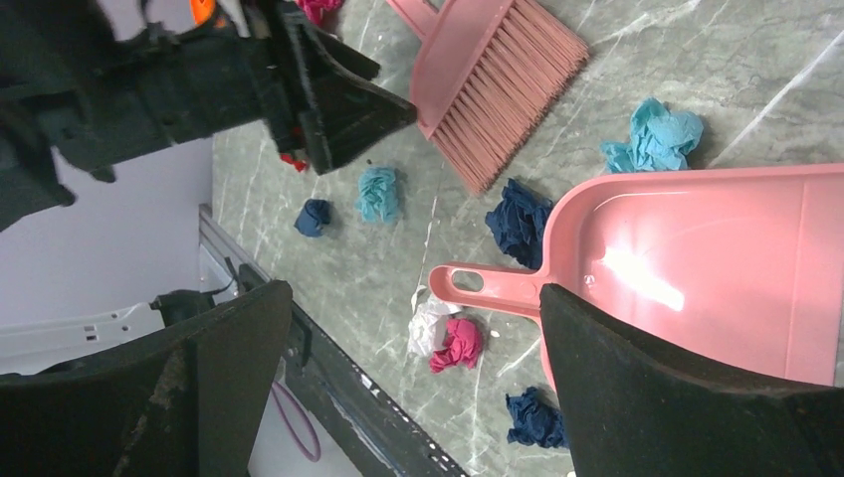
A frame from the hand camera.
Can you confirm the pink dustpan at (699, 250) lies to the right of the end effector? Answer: Yep.
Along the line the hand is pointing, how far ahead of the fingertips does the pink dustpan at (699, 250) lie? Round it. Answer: 2in.
